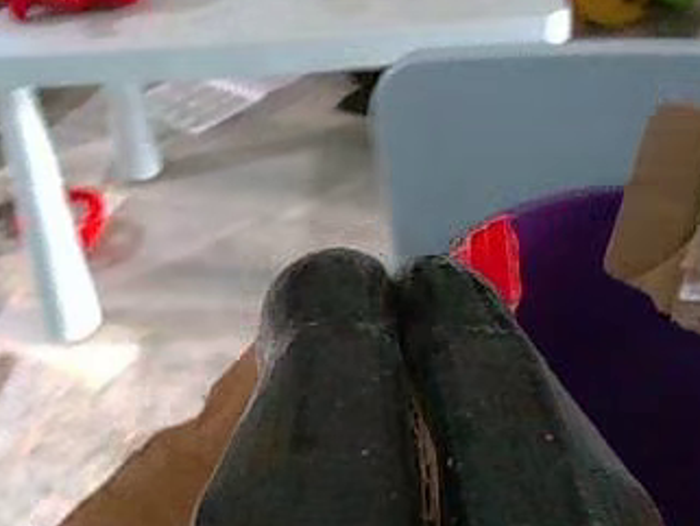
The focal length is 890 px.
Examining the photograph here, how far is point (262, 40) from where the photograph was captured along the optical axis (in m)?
0.955

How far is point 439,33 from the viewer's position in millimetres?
951

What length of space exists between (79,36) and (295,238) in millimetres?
485

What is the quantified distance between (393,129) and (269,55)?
470 millimetres

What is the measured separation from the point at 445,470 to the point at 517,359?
0.014 m

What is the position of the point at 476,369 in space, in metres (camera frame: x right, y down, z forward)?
(0.010, 0.008, 0.072)

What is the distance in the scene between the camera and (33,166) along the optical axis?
3.461 ft

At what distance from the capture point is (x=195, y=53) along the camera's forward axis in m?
0.957

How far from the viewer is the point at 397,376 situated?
0.238ft

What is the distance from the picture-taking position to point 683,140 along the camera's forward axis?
358 millimetres

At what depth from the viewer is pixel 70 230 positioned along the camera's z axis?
3.727 ft

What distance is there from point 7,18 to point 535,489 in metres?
1.118

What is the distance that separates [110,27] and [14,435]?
0.513 metres

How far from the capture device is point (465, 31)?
0.951m

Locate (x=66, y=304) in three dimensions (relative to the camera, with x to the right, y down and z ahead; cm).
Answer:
(-37.9, 5.4, 117.2)

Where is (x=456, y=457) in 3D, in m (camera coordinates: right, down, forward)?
(0.008, 0.014, 0.065)

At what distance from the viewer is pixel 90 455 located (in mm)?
1065
